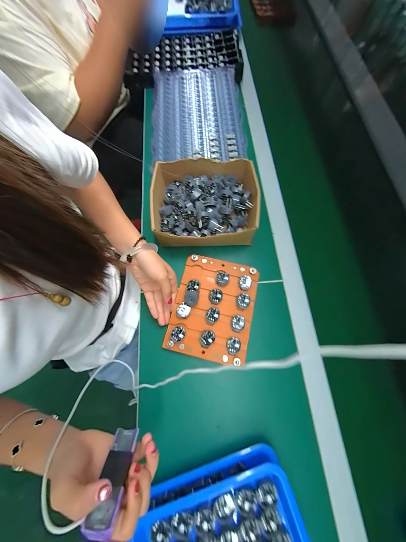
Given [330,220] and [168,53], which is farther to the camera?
[330,220]

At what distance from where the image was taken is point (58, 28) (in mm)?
428

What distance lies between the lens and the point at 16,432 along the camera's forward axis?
0.239 metres

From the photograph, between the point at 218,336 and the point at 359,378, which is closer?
the point at 218,336

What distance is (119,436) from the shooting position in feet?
0.746

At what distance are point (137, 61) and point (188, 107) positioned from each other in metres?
0.247

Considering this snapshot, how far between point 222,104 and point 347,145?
82.1 cm

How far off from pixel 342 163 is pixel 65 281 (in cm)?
136.2

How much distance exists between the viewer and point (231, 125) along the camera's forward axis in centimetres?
48.4

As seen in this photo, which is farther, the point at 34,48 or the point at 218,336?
the point at 34,48

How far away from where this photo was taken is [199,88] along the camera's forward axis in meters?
0.524

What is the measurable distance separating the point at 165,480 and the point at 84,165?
43.7 centimetres

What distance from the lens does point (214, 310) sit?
0.352 metres

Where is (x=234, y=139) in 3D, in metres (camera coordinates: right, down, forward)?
(0.079, -0.326, 0.465)

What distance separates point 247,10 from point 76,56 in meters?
0.783

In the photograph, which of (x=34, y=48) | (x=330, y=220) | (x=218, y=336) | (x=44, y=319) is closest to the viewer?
(x=44, y=319)

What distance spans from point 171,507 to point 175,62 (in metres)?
1.005

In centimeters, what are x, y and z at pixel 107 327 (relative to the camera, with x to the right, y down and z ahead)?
(-18.7, 11.1, 36.8)

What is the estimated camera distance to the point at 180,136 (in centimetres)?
48.4

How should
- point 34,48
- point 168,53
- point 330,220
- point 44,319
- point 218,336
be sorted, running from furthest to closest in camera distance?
1. point 330,220
2. point 168,53
3. point 34,48
4. point 218,336
5. point 44,319

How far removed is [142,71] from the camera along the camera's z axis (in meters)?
0.558

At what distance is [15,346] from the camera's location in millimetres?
173

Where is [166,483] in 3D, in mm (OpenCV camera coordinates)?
(-54, 310, 275)
